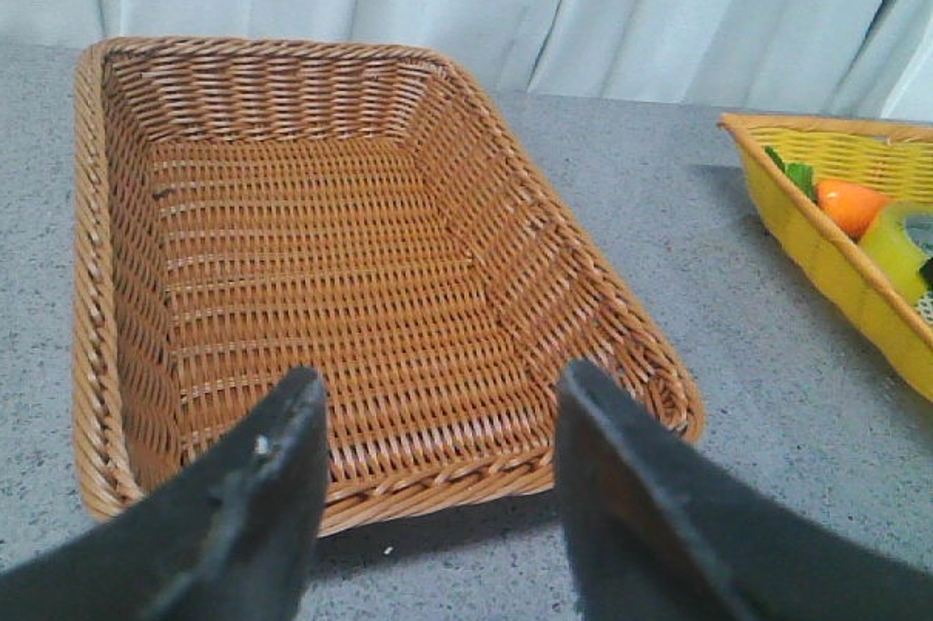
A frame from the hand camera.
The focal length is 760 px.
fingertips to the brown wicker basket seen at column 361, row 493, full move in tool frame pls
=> left: 24 millimeters; down: 95 millimeters; forward: 109 millimeters
